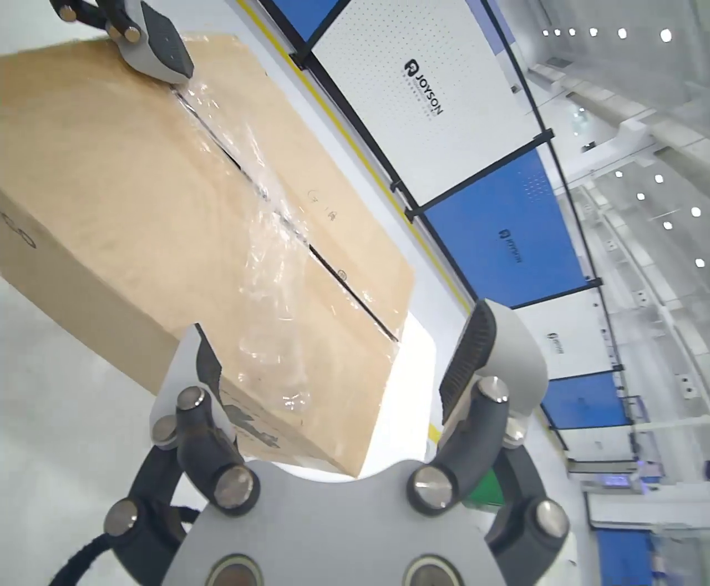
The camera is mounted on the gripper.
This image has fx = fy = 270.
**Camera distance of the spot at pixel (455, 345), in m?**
~2.3 meters.

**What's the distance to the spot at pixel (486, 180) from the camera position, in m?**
~2.1 meters.

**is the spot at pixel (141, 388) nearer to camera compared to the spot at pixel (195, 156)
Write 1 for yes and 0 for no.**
0

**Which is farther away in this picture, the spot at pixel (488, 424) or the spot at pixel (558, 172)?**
The spot at pixel (558, 172).

